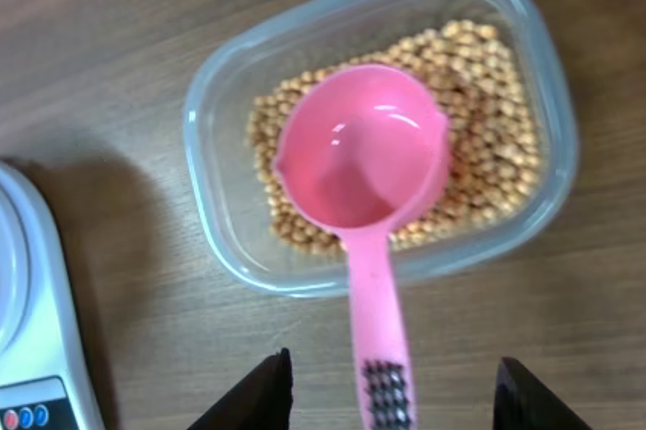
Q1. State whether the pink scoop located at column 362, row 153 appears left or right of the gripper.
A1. left

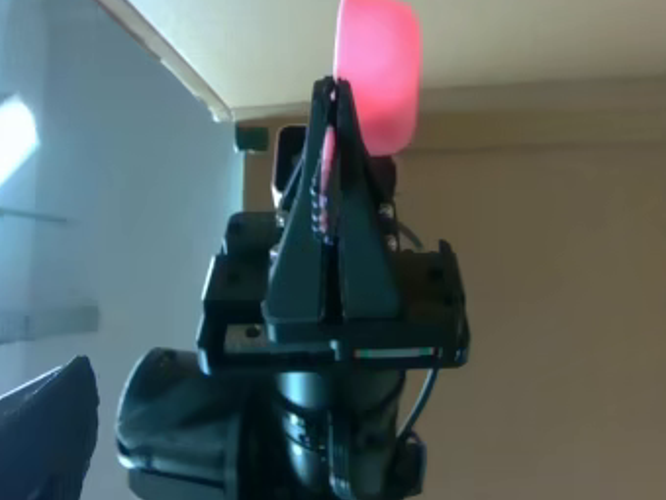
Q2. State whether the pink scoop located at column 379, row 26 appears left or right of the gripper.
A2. left

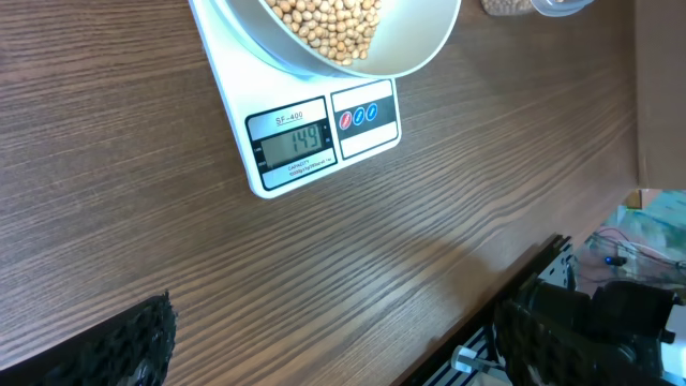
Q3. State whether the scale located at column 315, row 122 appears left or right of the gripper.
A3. left

